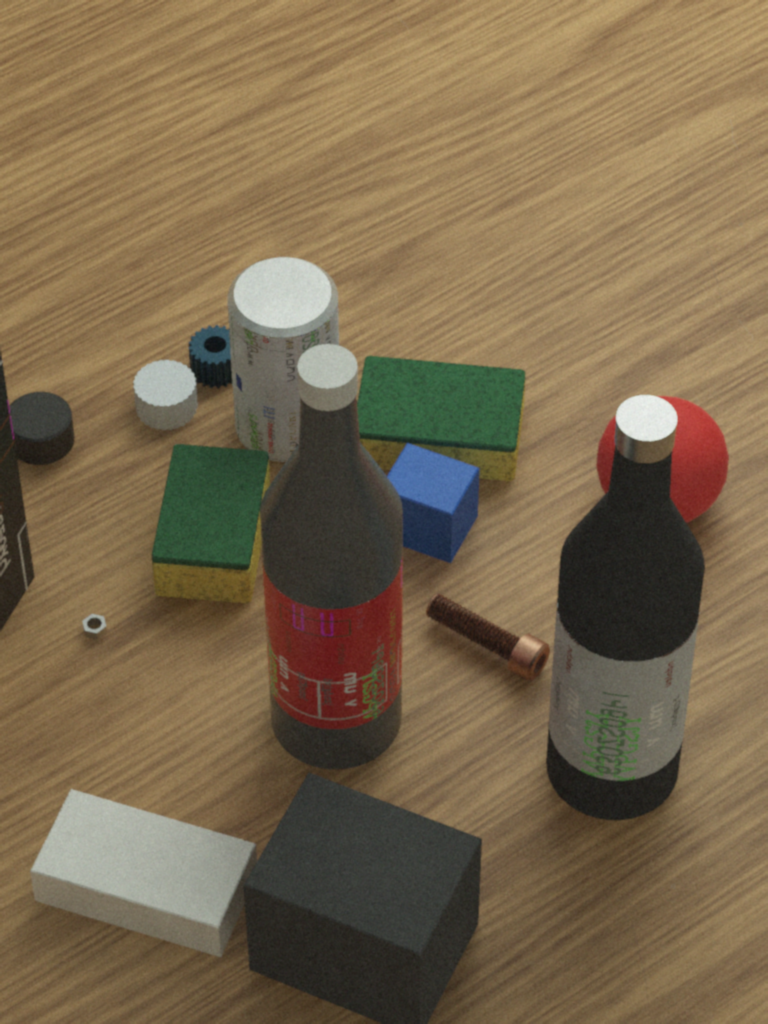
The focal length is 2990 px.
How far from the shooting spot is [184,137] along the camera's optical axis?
2.044 m

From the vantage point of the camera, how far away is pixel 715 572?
1802mm

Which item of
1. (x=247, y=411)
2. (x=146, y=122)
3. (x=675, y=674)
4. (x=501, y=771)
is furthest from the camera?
(x=146, y=122)

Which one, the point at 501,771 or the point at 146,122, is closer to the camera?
the point at 501,771

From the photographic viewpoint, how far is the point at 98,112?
2.060 metres

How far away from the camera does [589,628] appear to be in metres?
1.564

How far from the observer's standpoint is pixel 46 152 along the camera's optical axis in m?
2.035

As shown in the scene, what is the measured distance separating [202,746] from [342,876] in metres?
0.187

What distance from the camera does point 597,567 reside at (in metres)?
1.540

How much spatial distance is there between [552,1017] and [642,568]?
25.8cm

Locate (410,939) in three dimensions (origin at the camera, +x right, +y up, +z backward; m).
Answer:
(0.014, -0.220, -1.539)

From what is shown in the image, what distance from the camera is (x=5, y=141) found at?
2.042 metres

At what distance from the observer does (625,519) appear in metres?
1.520

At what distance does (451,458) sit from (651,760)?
0.819ft

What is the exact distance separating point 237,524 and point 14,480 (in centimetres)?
14.0

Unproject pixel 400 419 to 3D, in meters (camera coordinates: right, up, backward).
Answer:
(0.010, 0.057, -1.836)

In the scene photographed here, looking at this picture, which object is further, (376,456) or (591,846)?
(376,456)
